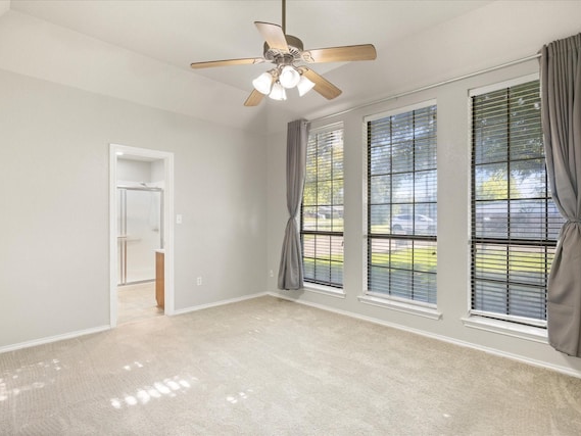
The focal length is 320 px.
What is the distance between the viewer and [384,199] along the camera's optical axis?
3970mm

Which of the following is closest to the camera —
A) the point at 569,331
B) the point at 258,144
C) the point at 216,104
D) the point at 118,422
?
the point at 118,422

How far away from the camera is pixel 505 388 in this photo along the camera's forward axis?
7.89 ft

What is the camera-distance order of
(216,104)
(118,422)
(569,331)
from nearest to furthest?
(118,422) → (569,331) → (216,104)

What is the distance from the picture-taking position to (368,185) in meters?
4.10

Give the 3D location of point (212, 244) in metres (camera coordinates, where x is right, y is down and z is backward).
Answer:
(-1.13, 0.39, -4.74)

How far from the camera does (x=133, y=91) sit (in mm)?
3802

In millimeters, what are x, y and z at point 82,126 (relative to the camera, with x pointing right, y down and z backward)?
(-2276, -1004, -3544)

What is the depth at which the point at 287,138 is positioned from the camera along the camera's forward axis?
16.1 feet

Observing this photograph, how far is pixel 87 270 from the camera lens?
3.59 m

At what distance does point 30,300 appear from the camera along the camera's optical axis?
3.22m

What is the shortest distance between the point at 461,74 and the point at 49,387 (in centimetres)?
444

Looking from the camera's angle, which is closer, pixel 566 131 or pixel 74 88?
pixel 566 131

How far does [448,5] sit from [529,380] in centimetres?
307

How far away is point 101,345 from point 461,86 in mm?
4414

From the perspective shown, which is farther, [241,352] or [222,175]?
[222,175]

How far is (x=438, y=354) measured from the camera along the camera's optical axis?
9.85 ft

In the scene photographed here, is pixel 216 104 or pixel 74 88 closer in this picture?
pixel 74 88

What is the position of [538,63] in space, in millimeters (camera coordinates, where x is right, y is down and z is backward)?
(2095, -1302, -2743)

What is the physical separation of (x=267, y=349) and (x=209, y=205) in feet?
7.66

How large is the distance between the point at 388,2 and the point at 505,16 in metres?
0.96

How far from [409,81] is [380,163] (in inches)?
38.1

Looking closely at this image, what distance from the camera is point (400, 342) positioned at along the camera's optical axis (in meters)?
3.30
